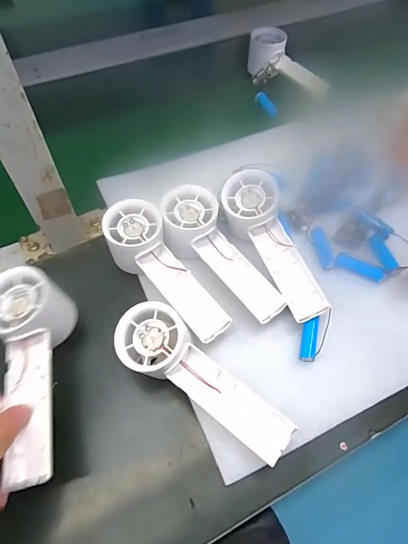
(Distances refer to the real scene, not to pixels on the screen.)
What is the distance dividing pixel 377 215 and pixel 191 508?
358 millimetres

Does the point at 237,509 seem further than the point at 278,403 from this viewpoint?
No

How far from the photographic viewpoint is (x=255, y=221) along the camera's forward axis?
35.4 cm

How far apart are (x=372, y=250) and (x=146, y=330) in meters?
0.26

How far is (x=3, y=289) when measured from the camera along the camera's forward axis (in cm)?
29.1

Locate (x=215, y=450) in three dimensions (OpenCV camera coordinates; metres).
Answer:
(0.009, 0.147, 0.293)

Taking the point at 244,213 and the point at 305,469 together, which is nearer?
the point at 305,469

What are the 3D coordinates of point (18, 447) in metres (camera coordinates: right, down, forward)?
(-0.132, 0.125, 0.253)

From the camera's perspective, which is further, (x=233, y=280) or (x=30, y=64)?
(x=30, y=64)

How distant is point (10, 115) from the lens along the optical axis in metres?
0.27

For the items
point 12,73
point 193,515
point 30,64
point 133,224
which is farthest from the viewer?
point 30,64

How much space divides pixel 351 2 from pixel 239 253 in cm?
157.3

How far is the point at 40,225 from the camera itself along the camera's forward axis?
35.5cm

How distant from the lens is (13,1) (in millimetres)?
756

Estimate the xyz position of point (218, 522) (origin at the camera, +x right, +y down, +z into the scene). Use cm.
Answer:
(1.1, 19.4, 27.6)

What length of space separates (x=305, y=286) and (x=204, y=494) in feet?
0.66

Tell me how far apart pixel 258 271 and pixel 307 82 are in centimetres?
41.3

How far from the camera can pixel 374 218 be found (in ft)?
1.36

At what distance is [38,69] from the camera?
59.9 centimetres

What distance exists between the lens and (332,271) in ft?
1.24

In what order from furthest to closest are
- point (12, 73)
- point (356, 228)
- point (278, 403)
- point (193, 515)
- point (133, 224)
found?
point (356, 228) → point (133, 224) → point (278, 403) → point (193, 515) → point (12, 73)

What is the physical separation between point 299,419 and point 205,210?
0.702ft

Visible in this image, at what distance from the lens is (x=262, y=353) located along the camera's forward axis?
338mm
